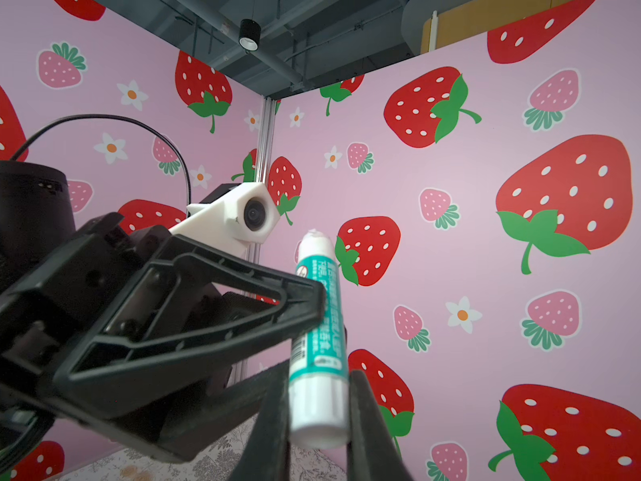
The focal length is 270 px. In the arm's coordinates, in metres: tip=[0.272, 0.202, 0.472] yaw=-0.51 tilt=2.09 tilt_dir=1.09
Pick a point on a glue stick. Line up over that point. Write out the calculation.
Glue stick: pixel (318, 388)
Going straight down, the gripper lands at: (319, 389)
Error right in the picture ≈ -0.001 m
Error up in the picture ≈ -0.019 m
Picture right, in the arm's axes = (cos(yaw), sin(yaw)) = (cos(-0.51), sin(-0.51)) = (0.873, -0.488)
Picture up, in the arm's axes = (-sin(yaw), cos(yaw)) = (0.488, 0.873)
Move = error right * picture right + error up * picture up = -0.001 * (0.873, -0.488) + (-0.019) * (0.488, 0.873) = (-0.010, -0.016) m
Goal = tip + move = (0.272, 0.202) + (-0.010, -0.016) = (0.262, 0.186) m
Length of the move = sqrt((-0.010)^2 + (-0.016)^2) = 0.019 m
Lined up before moving (within 0.02 m)? 0.019 < 0.02, so yes
